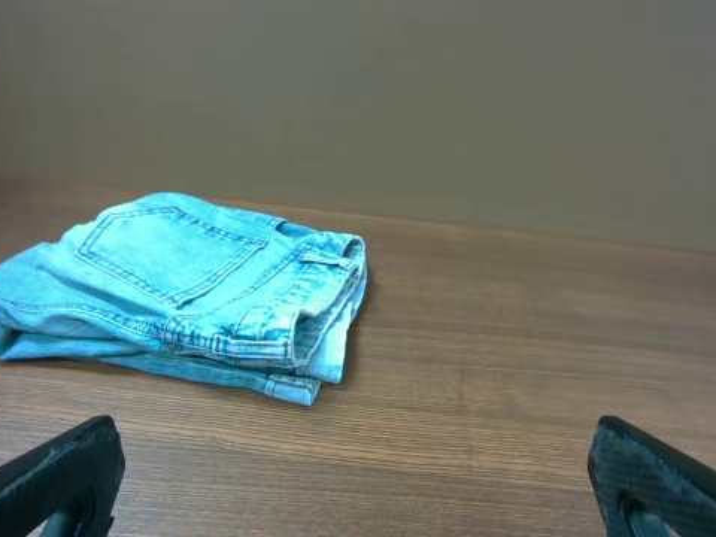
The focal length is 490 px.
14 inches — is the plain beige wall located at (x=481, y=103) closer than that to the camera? No
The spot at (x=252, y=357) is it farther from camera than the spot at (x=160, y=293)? No
